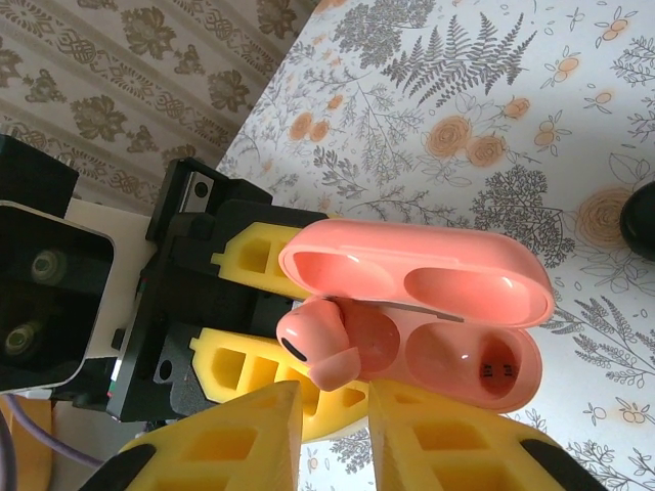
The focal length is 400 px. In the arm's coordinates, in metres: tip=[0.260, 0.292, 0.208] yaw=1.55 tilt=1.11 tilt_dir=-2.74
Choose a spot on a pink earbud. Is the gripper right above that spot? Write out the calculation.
Pink earbud: pixel (312, 332)
Going straight down, the gripper lands at: (335, 397)
Gap right in the image ≈ 0.002 m
Gap up in the image ≈ 0.013 m
Image right, in the arm's axes = (cos(yaw), sin(yaw)) = (cos(1.55), sin(1.55)) = (0.021, 1.000)
Image up, in the arm's axes = (-sin(yaw), cos(yaw)) = (-1.000, 0.021)
Move = gap right × image right + gap up × image up = 0.002 × (0.021, 1.000) + 0.013 × (-1.000, 0.021) = (-0.013, 0.002) m
Goal = tip + move = (0.260, 0.292) + (-0.013, 0.002) = (0.247, 0.294) m
Distance to move = √((-0.013)² + 0.002²) = 0.013 m
Lined up (within 0.02 m)? 0.013 < 0.02, so yes
